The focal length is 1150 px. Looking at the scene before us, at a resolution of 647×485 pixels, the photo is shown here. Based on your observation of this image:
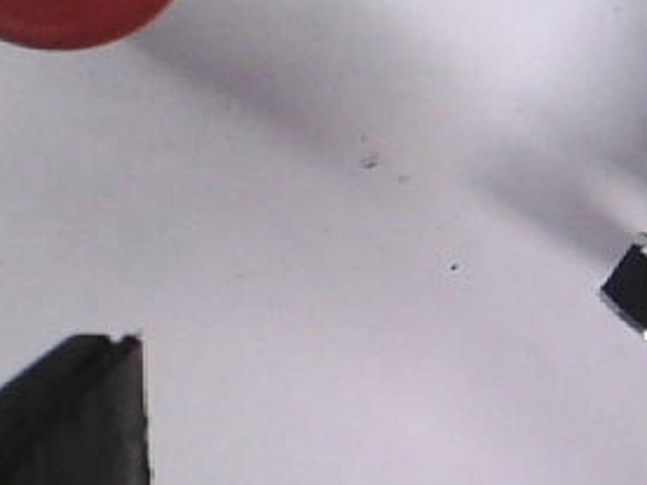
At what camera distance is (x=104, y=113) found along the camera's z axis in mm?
241

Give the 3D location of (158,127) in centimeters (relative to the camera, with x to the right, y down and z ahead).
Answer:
(-3.4, -2.4, 24.3)

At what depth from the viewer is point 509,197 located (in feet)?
0.84

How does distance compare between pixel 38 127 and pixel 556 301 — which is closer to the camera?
pixel 38 127

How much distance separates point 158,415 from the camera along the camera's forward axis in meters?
0.27

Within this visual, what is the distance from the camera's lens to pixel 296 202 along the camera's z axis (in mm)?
251

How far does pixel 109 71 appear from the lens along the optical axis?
0.24 metres

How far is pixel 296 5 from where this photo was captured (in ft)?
0.78

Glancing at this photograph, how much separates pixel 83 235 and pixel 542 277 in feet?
0.33

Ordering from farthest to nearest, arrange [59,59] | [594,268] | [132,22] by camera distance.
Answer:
[594,268]
[59,59]
[132,22]

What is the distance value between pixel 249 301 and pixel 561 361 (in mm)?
75

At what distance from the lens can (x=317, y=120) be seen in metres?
0.25

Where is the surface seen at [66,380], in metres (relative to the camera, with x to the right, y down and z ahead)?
(-0.022, 0.012, 0.107)

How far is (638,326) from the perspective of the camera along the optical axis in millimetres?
195

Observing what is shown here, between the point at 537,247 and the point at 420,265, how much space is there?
1.08 inches

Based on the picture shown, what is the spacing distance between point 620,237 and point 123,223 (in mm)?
111

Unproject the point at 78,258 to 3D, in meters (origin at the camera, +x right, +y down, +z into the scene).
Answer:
(-0.051, 0.003, 0.251)

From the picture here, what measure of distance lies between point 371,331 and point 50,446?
0.554 ft

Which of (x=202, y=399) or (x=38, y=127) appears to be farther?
(x=202, y=399)

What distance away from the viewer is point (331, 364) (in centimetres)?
26.5

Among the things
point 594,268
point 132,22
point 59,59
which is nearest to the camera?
point 132,22

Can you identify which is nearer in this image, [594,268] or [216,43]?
[216,43]
